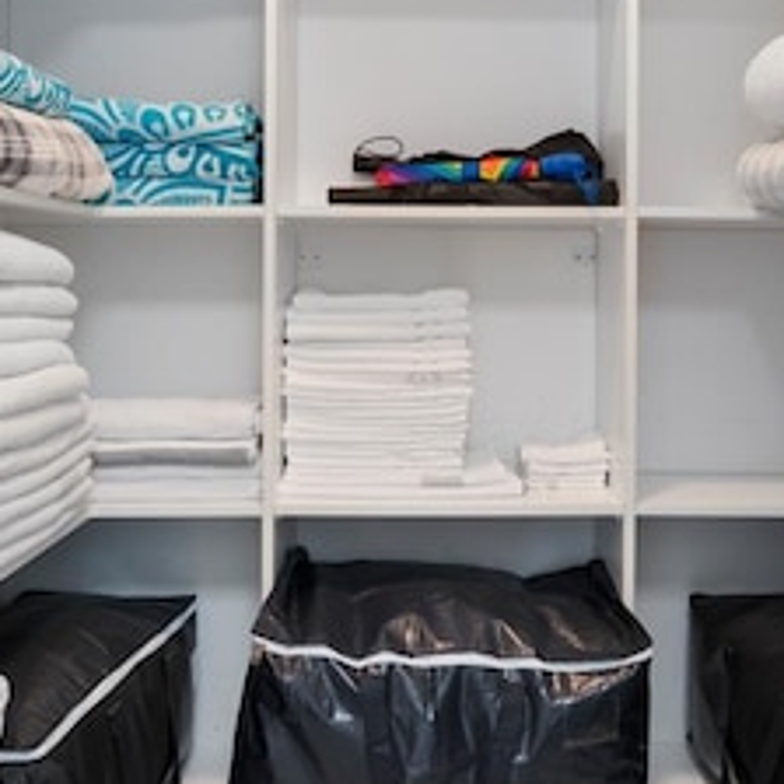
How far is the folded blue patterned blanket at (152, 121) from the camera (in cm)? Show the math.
Opposite edges: (67, 117), (261, 124)
Physical span ≈ 34.4 cm
Span in pixels = √((261 − 67)² + (124 − 117)²) = 194 px
Focal length ≈ 1050 px
Distance = focal length × physical span ÷ span in pixels = 1050 × 34.4 ÷ 194 = 186.2 cm
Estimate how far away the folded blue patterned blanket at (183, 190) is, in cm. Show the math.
Opposite edges: (110, 192), (259, 192)
Physical span ≈ 26.7 cm
Span in pixels = 259 − 110 = 149 px
Distance = focal length × physical span ÷ span in pixels = 1050 × 26.7 ÷ 149 = 188.2 cm
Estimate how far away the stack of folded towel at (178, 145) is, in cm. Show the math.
Opposite edges: (68, 116), (261, 118)
Physical span ≈ 34.5 cm
Span in pixels = √((261 − 68)² + (118 − 116)²) = 193 px
Distance = focal length × physical span ÷ span in pixels = 1050 × 34.5 ÷ 193 = 187.7 cm
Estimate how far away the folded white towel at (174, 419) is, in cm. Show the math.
Opposite edges: (91, 419), (259, 419)
Physical span ≈ 29.6 cm
Span in pixels = 259 − 91 = 168 px
Distance = focal length × physical span ÷ span in pixels = 1050 × 29.6 ÷ 168 = 185.0 cm
